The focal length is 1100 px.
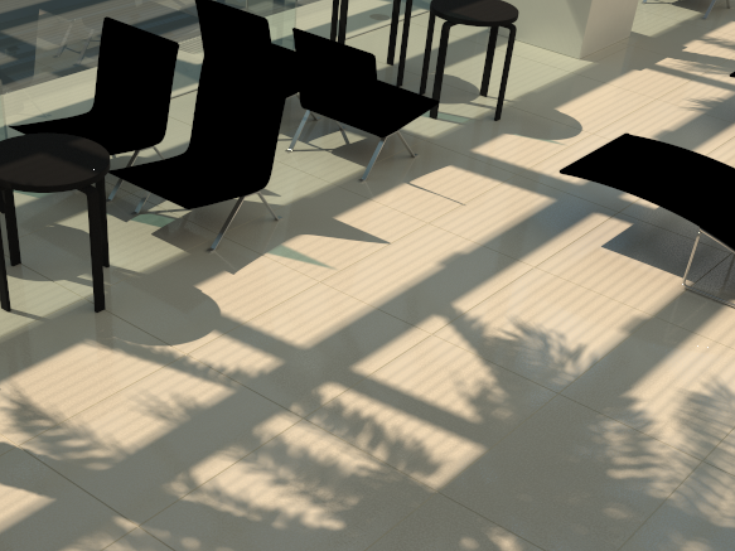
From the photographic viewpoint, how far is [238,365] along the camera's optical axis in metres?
5.85

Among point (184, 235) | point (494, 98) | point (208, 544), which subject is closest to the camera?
point (208, 544)

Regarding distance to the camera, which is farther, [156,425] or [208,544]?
[156,425]

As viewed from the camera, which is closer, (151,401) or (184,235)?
(151,401)

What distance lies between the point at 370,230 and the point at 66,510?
3261mm

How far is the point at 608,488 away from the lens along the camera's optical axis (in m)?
5.23

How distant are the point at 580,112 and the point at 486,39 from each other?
1.81 m

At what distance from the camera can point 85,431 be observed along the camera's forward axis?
17.1ft

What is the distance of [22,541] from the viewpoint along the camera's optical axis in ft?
14.8

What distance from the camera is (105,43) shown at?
25.6 feet

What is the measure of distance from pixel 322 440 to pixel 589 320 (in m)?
2.05

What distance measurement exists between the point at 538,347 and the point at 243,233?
2069 millimetres

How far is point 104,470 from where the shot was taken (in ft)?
16.3

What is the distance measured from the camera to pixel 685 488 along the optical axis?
5.29 m

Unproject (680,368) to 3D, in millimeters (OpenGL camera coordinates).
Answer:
(1732, -526, -6239)

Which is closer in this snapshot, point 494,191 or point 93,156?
point 93,156

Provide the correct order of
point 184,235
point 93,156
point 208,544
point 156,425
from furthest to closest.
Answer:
1. point 184,235
2. point 93,156
3. point 156,425
4. point 208,544

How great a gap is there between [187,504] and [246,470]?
14.6 inches

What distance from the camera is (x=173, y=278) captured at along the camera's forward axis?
659 centimetres

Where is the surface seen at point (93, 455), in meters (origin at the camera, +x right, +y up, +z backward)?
(-1.29, -0.83, -5.06)

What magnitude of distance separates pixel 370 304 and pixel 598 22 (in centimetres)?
529

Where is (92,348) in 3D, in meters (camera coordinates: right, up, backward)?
(-1.47, -0.38, -5.85)

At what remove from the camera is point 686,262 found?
738 cm
